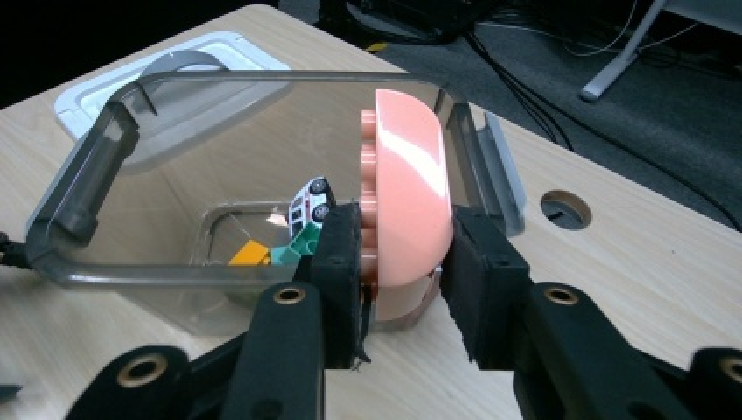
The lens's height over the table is 28.9 centimetres.
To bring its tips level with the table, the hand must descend 19.6 centimetres.
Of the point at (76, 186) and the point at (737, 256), the point at (737, 256) is lower.
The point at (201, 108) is 10.6 centimetres above the table.
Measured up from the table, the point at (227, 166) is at 4.6 centimetres.
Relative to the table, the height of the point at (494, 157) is 12.3 centimetres.
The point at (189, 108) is 10.7 centimetres above the table.
